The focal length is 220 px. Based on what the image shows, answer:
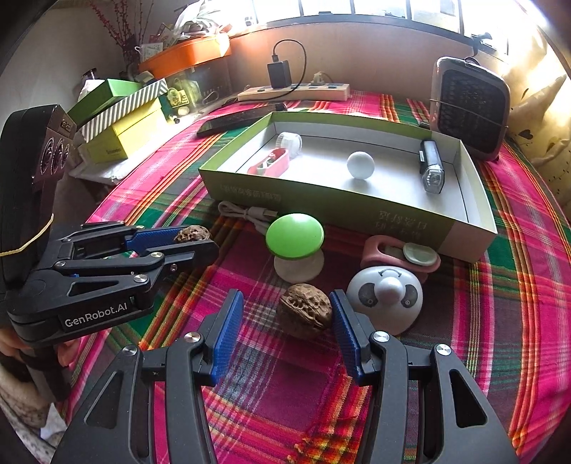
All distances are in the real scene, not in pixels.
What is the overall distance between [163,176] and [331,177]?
226mm

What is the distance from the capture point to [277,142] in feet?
0.71

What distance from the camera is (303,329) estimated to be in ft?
0.33

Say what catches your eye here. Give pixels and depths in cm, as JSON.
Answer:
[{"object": "white panda-faced gadget", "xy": [387, 298], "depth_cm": 10.1}, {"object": "pink clip", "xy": [400, 252], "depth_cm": 11.8}]

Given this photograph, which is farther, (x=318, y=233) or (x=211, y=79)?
(x=211, y=79)

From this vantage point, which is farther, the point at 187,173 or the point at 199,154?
the point at 199,154

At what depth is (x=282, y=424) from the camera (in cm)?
8.4

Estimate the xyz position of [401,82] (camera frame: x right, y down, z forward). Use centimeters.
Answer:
(29.0, -38.6, 38.2)

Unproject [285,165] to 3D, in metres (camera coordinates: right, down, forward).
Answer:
(0.002, -0.074, 0.211)

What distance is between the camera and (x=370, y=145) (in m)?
0.23

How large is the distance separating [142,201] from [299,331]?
251mm

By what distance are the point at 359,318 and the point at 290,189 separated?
0.10 meters

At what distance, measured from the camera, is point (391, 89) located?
0.41m

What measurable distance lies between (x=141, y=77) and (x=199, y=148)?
0.46 m

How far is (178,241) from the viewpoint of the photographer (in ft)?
0.48

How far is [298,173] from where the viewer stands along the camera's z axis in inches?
8.26

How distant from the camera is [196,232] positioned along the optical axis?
5.78 inches

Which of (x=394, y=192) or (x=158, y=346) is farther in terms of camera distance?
(x=394, y=192)
